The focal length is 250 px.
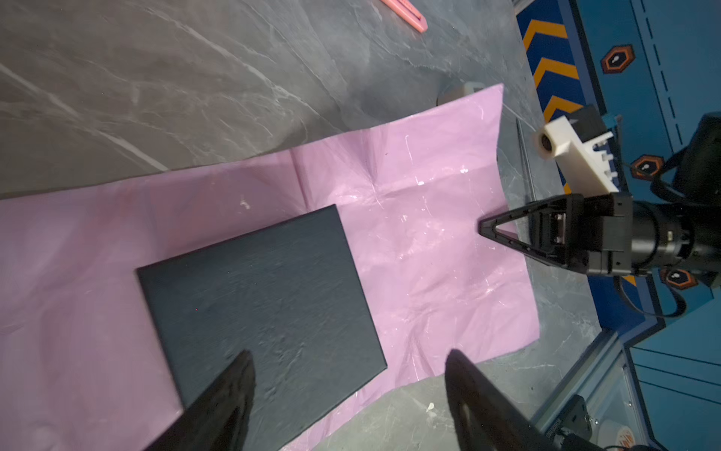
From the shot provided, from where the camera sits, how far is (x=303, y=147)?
275 mm

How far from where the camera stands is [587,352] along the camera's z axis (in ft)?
1.63

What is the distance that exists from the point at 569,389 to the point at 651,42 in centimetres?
58.1

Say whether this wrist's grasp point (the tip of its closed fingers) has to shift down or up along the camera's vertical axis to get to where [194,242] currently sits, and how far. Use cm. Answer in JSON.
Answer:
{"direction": "up", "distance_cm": 3.3}

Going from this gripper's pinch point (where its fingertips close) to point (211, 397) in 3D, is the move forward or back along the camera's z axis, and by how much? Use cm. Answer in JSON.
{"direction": "back", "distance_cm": 2.3}

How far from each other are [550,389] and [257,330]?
20.21 inches

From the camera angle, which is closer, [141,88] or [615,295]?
[141,88]

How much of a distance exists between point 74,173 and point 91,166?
11mm

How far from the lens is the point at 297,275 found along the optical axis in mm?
184

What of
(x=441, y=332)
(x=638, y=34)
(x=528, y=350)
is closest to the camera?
(x=441, y=332)

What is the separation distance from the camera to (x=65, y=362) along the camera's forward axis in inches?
6.90

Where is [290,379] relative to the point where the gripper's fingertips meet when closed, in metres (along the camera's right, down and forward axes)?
(-0.041, 0.050, 0.078)

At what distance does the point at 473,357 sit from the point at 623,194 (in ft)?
0.72

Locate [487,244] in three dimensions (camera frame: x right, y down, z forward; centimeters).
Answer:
(15.2, 2.4, 28.2)

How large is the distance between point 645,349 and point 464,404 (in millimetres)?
759

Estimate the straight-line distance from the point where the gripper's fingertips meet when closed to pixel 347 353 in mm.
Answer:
107

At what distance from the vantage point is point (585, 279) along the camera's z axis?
52.7 centimetres

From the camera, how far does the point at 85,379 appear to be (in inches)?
7.03

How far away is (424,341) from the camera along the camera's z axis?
309mm

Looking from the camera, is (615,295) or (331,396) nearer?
(331,396)

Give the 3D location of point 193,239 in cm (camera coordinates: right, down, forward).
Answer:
(-13.6, 1.5, 21.8)

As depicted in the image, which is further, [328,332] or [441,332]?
[441,332]

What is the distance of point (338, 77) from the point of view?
0.31m

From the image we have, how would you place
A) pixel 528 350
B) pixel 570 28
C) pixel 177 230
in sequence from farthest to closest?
pixel 570 28 → pixel 528 350 → pixel 177 230

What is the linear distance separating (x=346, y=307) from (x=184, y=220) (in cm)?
15.4

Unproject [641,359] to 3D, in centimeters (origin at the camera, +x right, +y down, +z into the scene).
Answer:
(61.7, 27.4, 53.7)

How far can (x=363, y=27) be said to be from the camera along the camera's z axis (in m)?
0.34
